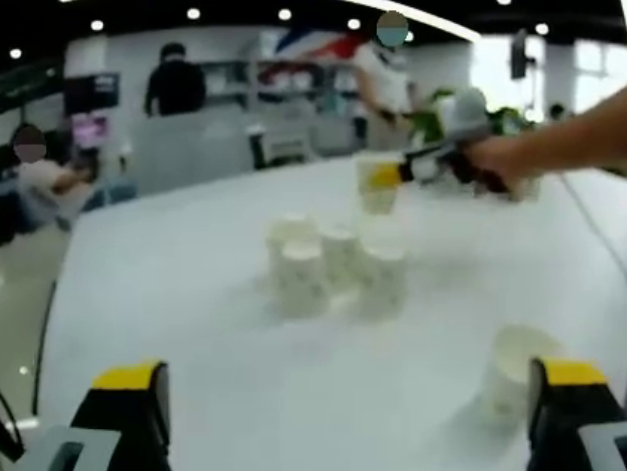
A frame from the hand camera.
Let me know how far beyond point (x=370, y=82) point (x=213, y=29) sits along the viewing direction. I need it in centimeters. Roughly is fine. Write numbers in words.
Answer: two hundred sixty-five centimetres
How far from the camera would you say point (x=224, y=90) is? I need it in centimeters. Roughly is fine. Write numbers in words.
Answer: four hundred sixty-six centimetres
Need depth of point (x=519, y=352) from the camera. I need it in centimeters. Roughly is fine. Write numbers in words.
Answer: twenty-one centimetres
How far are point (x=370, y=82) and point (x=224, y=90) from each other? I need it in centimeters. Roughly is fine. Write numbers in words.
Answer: three hundred eighty-seven centimetres
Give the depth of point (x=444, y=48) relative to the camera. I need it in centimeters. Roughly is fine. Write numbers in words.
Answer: five hundred nine centimetres
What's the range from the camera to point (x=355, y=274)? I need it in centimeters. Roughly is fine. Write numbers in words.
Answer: forty-four centimetres
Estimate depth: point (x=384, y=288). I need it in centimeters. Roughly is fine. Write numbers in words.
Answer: thirty-eight centimetres
